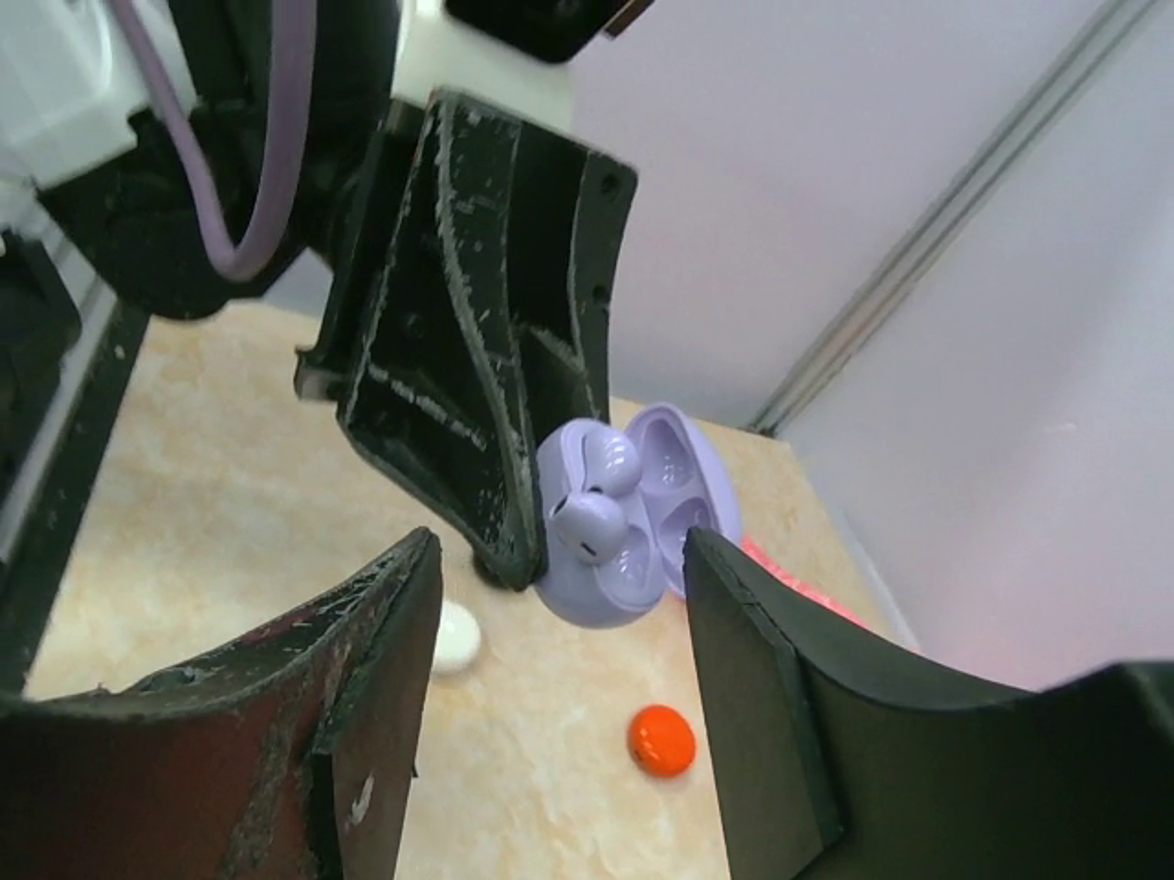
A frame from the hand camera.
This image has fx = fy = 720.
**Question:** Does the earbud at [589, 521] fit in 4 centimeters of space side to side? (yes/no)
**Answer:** yes

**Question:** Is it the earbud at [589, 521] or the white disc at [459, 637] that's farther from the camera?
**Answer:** The white disc is further.

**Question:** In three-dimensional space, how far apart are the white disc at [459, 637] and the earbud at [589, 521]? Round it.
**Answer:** That's roughly 33 centimeters.

